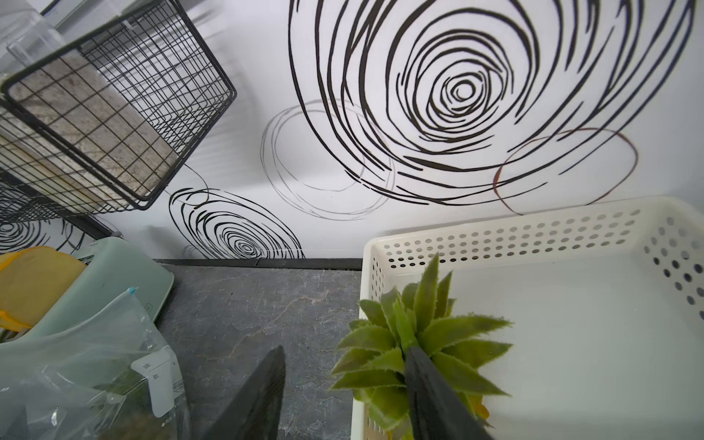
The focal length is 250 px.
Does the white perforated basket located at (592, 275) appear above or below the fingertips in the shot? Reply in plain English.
The white perforated basket located at (592, 275) appears above the fingertips in the shot.

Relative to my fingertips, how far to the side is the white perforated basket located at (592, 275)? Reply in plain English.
The lateral move that lines the hand up with the white perforated basket located at (592, 275) is 30.2 cm to the right.

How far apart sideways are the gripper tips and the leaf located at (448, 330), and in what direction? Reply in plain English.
The left-right offset of the leaf located at (448, 330) with respect to the end effector is 5.4 cm to the right.

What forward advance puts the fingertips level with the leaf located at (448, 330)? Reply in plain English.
The gripper's remaining advance to be level with the leaf located at (448, 330) is 3.0 cm.

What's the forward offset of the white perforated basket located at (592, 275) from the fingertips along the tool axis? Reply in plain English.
The white perforated basket located at (592, 275) lies ahead of the gripper tips, along the gripper axis, by 17.9 cm.

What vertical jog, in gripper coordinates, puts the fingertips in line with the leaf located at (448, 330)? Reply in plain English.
For the arm to point straight at the leaf located at (448, 330), its up/down shift in the tool frame is 2.1 cm down.

